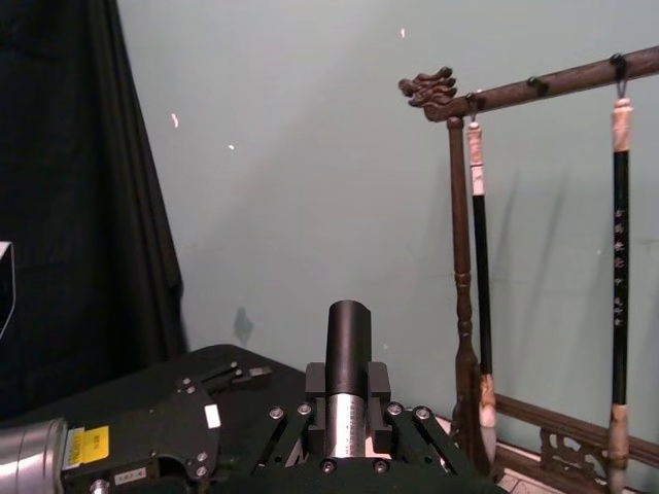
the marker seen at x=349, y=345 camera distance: 0.166 m
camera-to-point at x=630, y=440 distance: 0.255 m
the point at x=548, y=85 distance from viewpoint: 0.249 m
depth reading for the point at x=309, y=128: 0.547 m
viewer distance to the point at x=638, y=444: 0.251 m
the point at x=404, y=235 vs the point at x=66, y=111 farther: the point at x=66, y=111
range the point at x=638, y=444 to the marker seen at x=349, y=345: 0.220 m
